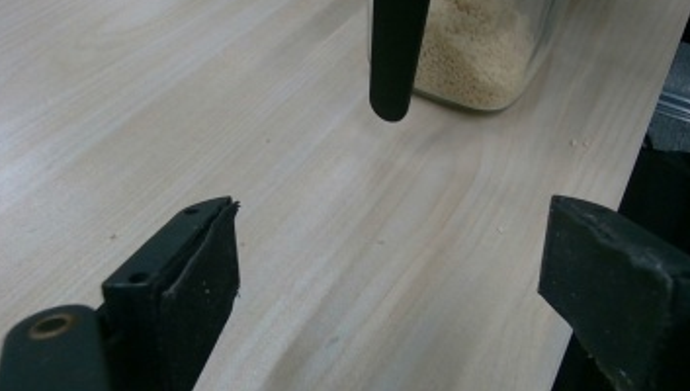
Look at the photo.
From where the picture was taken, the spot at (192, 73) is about 20.8 cm away.
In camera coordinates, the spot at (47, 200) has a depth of 16.6 cm.
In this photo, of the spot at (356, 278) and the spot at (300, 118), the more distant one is the spot at (300, 118).
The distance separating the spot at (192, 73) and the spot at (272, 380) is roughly 15.0 cm.
